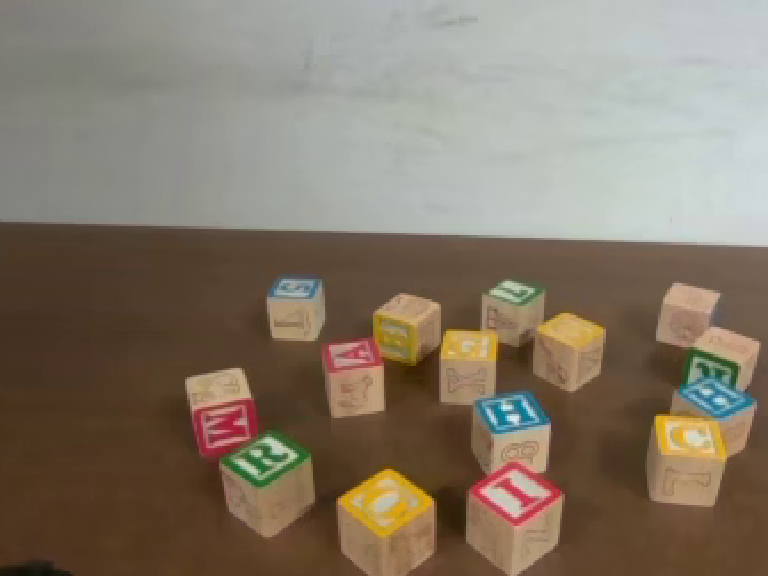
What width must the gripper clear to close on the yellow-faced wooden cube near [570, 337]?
Roughly 4.1 centimetres.
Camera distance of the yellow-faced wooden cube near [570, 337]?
Estimated at 43.0 centimetres.
